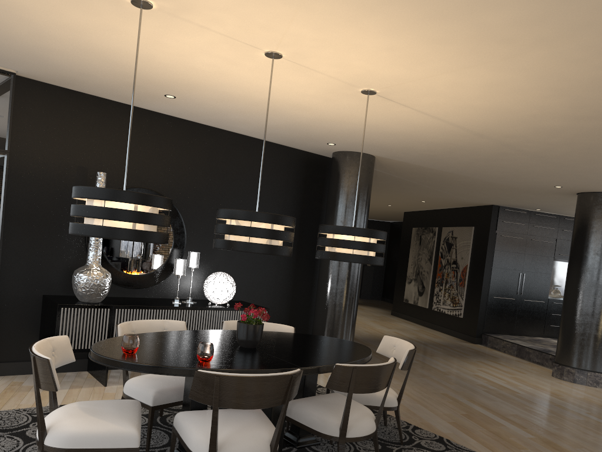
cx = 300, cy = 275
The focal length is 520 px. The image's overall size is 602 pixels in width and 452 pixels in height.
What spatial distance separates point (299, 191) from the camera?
22.0ft

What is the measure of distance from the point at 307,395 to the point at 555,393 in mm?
4293

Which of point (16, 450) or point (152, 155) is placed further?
point (152, 155)

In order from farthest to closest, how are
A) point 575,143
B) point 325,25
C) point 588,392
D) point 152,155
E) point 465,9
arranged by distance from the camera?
1. point 588,392
2. point 152,155
3. point 575,143
4. point 325,25
5. point 465,9

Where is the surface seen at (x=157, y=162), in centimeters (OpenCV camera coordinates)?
(-153, -120, 551)

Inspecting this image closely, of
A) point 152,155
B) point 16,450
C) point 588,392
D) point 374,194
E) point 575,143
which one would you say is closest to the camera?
point 16,450

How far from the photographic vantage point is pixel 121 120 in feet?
17.2

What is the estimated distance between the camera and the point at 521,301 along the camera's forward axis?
10.4 metres

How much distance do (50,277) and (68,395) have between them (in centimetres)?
121

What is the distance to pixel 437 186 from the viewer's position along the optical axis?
8490 mm

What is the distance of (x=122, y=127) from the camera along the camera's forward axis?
5250 millimetres

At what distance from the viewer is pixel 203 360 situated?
296cm

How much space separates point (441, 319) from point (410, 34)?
9.17m

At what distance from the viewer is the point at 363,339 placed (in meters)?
9.18

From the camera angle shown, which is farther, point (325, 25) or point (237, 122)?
point (237, 122)

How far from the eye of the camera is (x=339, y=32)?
2990 mm

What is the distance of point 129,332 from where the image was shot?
3773mm

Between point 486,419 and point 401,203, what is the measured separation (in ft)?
23.6

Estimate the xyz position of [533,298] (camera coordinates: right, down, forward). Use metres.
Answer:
(4.68, 0.45, 10.44)

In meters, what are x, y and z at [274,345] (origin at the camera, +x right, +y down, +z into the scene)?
(-0.19, 0.50, 3.73)

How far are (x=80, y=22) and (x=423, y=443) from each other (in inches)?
154

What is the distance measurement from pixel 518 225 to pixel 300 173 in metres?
5.56

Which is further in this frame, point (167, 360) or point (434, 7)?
point (167, 360)
